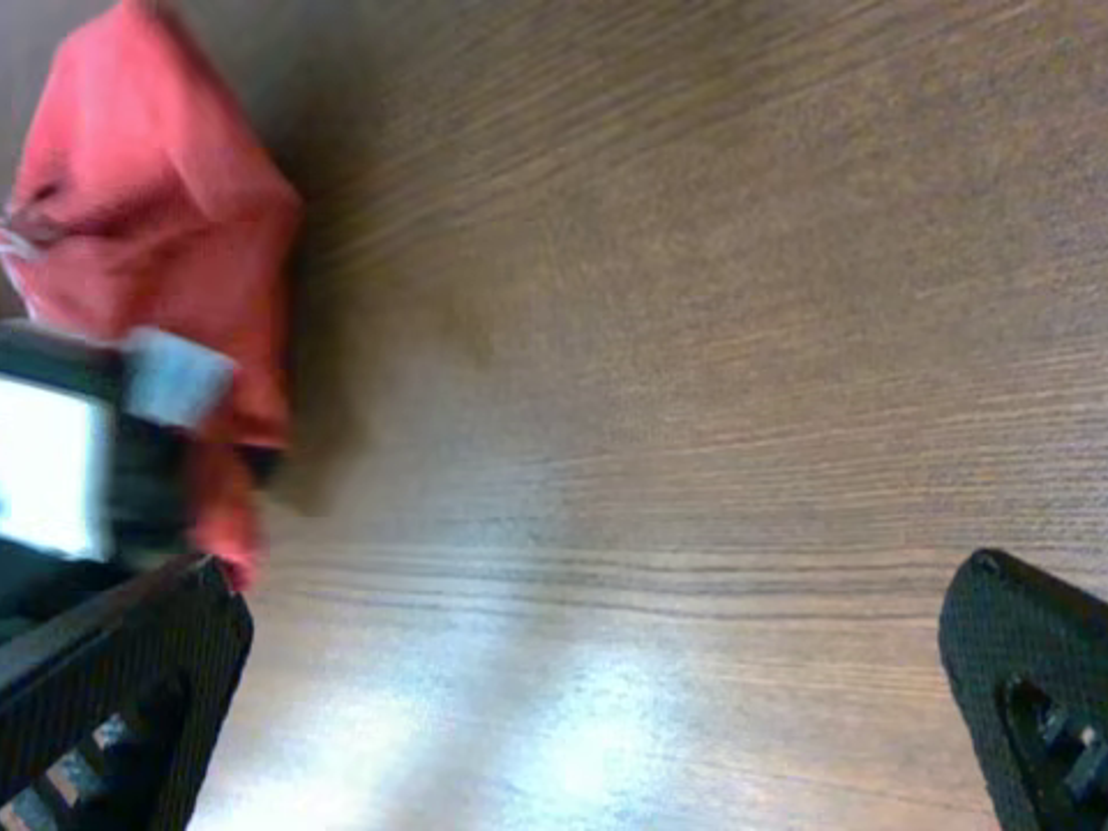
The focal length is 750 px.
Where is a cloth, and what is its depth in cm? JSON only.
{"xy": [144, 231], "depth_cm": 31.5}
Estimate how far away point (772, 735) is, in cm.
29.2
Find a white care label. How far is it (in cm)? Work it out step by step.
Location: (178, 370)
Opposite edges: (158, 421), (185, 340)
Span in pixels = √((185 - 158)² + (421 - 340)²) = 85 px
True span ≈ 3.3 cm
Distance = focal length × true span / span in pixels = 750 × 3.3 / 85 = 29.1 cm
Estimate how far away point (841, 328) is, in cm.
22.9
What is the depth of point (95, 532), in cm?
25.4
